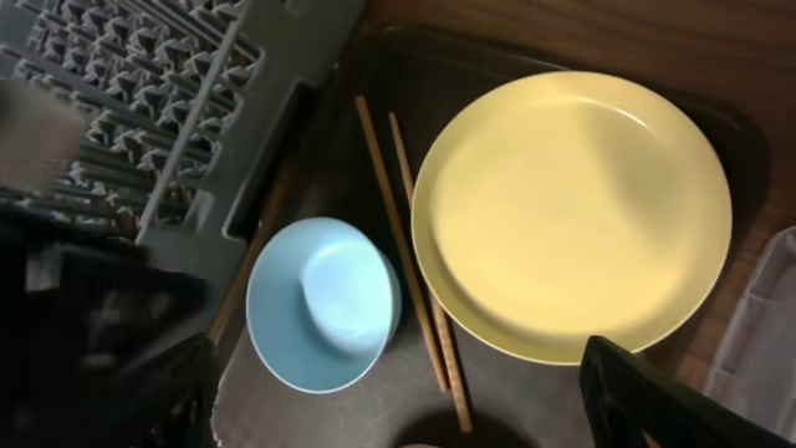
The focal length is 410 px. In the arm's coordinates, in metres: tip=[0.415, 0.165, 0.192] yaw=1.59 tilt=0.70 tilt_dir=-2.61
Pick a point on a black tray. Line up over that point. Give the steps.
Black tray: at (421, 70)
Where the gripper would land: (506, 319)
Gap right in the image ≈ -0.060 m
Gap up in the image ≈ 0.199 m
Image right, in the arm's axes = (cos(yaw), sin(yaw)) = (cos(1.59), sin(1.59)) = (-0.019, 1.000)
Image up, in the arm's axes = (-sin(yaw), cos(yaw)) = (-1.000, -0.019)
Move = gap right × image right + gap up × image up = -0.060 × (-0.019, 1.000) + 0.199 × (-1.000, -0.019) = (-0.198, -0.064) m
Goal = tip + move = (0.415, 0.165) + (-0.198, -0.064) = (0.217, 0.101) m
Distance to move = √((-0.198)² + (-0.064)²) = 0.208 m
Lined up before the move (within 0.02 m)? 0.208 ≥ 0.02, so no
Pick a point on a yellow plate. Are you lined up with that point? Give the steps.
Yellow plate: at (573, 213)
Where the gripper would land: (506, 319)
Gap right in the image ≈ 0.047 m
Gap up in the image ≈ 0.071 m
Image right, in the arm's axes = (cos(yaw), sin(yaw)) = (cos(1.59), sin(1.59)) = (-0.019, 1.000)
Image up, in the arm's axes = (-sin(yaw), cos(yaw)) = (-1.000, -0.019)
Move = gap right × image right + gap up × image up = 0.047 × (-0.019, 1.000) + 0.071 × (-1.000, -0.019) = (-0.072, 0.046) m
Goal = tip + move = (0.415, 0.165) + (-0.072, 0.046) = (0.343, 0.211) m
Distance to move = √((-0.072)² + 0.046²) = 0.085 m
Lined up (within 0.02 m)? 0.085 ≥ 0.02, so no
